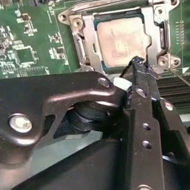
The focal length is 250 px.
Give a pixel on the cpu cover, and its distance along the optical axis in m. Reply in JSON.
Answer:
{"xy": [117, 8], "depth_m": 0.204}

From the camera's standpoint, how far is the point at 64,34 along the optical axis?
225 millimetres

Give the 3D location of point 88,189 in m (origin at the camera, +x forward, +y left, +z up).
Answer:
(0.066, 0.002, -0.025)

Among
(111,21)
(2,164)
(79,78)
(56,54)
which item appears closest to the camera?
(2,164)

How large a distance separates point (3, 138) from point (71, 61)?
0.18m

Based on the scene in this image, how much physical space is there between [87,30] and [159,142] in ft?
0.49

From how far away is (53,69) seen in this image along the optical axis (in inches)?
9.64

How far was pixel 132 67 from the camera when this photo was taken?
151mm

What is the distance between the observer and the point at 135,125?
0.09 metres

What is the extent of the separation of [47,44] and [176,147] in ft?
0.56

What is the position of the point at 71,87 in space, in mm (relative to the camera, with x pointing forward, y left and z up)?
(98, 9, 3)

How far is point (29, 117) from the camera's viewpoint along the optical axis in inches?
2.95

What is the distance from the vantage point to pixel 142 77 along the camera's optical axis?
0.14 metres

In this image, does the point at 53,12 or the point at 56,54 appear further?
the point at 56,54

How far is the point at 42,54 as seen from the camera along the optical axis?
0.24 m

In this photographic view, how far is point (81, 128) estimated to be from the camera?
0.354 feet

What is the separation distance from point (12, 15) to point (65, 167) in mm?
185

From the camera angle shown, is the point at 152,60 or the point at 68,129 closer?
the point at 68,129
